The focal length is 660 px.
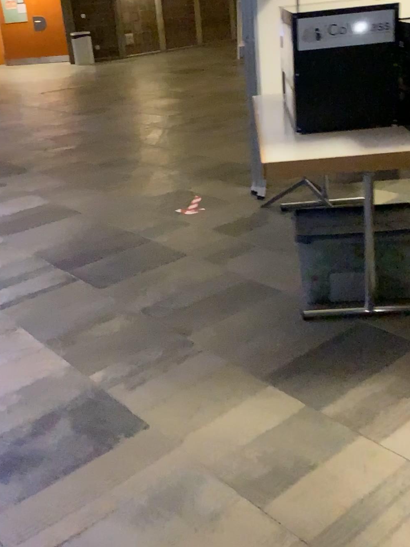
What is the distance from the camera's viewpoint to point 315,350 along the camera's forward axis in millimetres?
2656

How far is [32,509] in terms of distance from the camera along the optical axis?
6.48 feet

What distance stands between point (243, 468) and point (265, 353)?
2.21ft

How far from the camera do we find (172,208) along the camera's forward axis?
14.6 feet

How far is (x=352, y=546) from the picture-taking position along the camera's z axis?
1766 mm

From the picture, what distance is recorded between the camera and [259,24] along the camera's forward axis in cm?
419

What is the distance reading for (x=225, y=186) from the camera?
15.7ft

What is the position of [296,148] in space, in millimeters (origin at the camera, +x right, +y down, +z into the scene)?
(379, -516, 2703)

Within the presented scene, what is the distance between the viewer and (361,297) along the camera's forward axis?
291 centimetres

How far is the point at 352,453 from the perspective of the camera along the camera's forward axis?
2.09 m

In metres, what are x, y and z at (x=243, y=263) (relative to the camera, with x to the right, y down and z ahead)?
(0.20, -0.05, 3.50)

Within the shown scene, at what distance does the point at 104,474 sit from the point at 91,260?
5.88 ft

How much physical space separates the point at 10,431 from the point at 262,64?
284 cm

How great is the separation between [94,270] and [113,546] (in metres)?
1.94

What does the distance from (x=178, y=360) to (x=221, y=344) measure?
203mm

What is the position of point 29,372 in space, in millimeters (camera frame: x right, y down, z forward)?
(-704, 395, 2680)

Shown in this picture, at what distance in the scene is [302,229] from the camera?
304 cm

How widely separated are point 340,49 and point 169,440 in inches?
69.3
